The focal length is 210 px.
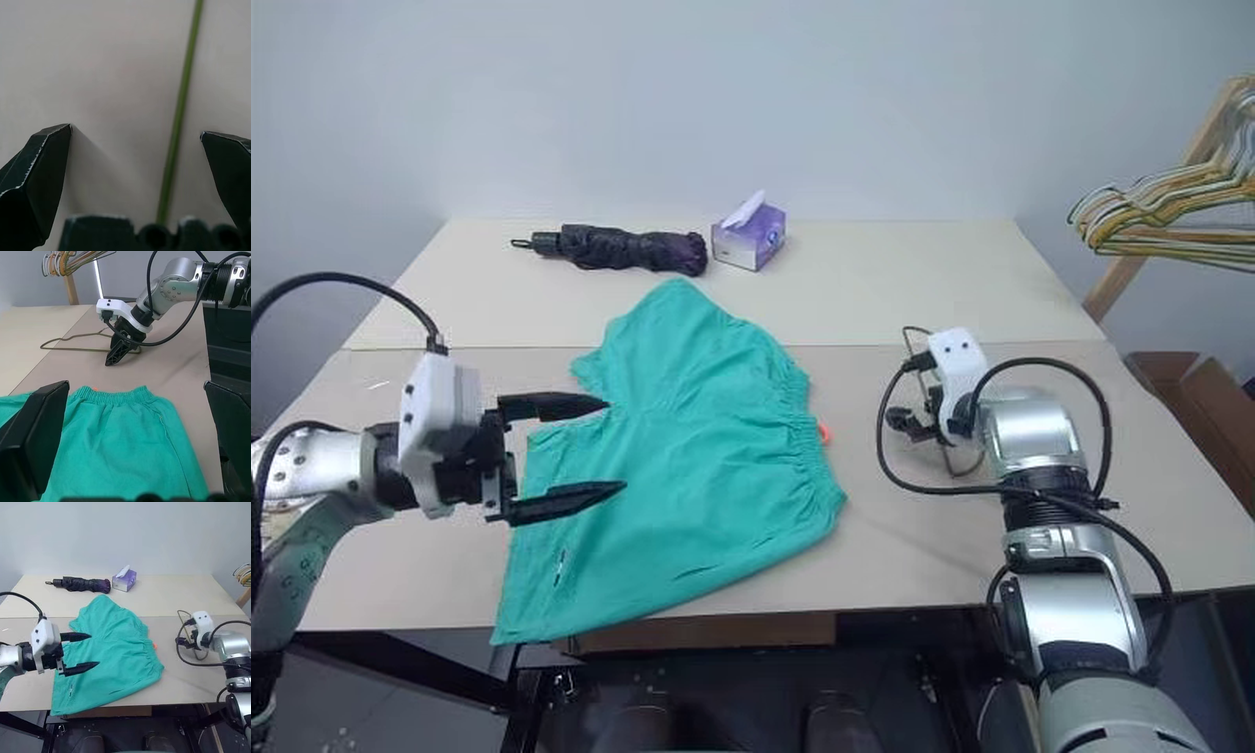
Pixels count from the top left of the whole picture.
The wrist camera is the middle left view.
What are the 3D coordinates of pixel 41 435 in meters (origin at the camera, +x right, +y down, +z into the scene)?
(-0.028, 0.020, 0.068)

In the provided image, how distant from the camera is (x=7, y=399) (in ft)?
1.173

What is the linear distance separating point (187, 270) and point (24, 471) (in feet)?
1.125

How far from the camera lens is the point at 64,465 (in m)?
0.260

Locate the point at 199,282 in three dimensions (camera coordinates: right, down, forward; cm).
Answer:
(11.3, -14.4, 31.8)

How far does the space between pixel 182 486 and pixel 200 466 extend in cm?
3.6

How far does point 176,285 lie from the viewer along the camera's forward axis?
32.6cm

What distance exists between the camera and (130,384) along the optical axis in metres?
0.383

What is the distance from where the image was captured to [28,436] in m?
0.060

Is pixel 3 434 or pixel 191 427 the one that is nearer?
pixel 3 434

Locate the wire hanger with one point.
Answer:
[79, 349]

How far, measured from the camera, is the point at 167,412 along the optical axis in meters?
0.303

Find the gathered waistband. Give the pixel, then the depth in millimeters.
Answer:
(122, 397), 339 millimeters

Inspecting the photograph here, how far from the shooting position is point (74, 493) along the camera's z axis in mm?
235

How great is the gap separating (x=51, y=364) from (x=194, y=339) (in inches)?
13.06

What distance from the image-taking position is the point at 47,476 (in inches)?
2.89

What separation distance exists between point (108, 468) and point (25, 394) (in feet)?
0.719

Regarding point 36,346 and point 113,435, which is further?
point 36,346

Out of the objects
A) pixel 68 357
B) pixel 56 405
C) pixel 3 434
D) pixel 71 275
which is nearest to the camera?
pixel 3 434
